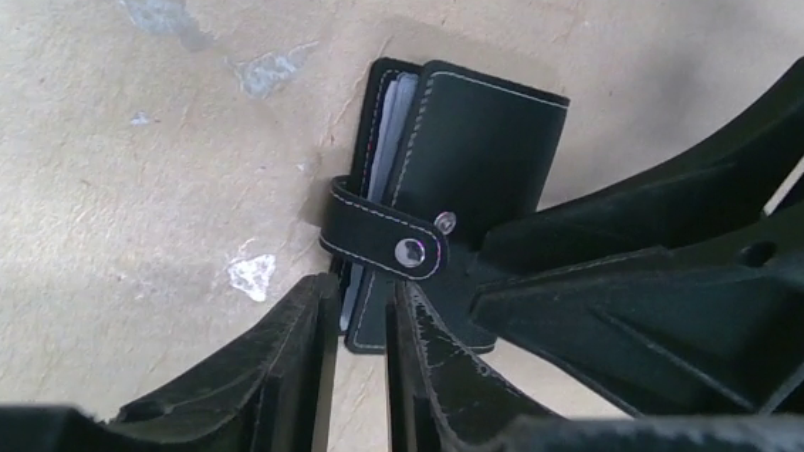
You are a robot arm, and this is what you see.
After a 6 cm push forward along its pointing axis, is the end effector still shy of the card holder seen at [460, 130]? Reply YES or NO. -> YES
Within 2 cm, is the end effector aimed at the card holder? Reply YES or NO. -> NO
